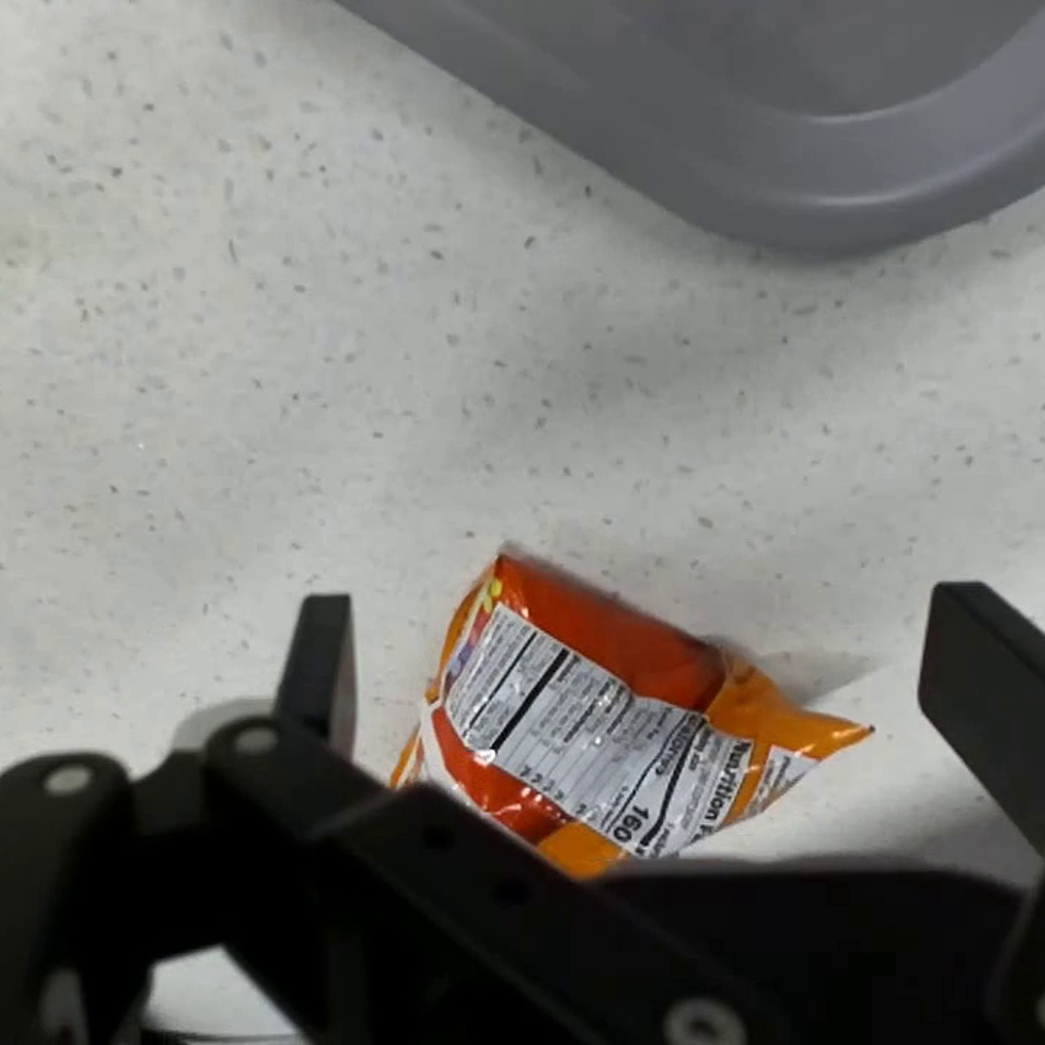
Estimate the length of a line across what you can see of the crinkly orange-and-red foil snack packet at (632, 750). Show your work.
Real size ≈ 9.6 cm
Opposite edges: (439, 664), (762, 809)
Size in pixels = √((762 − 439)² + (809 − 664)²) = 354 px
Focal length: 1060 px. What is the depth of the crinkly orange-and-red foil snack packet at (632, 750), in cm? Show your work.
Depth = focal length × real size / size in pixels = 1060 × 9.6 / 354 = 28.7 cm
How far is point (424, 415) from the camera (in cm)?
26.2
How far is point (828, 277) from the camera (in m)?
0.23
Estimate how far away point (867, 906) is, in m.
0.09
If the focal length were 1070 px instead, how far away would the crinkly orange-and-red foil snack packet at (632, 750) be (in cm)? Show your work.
Depth = focal length × real size / size in pixels = 1070 × 9.6 / 354 = 29.0 cm
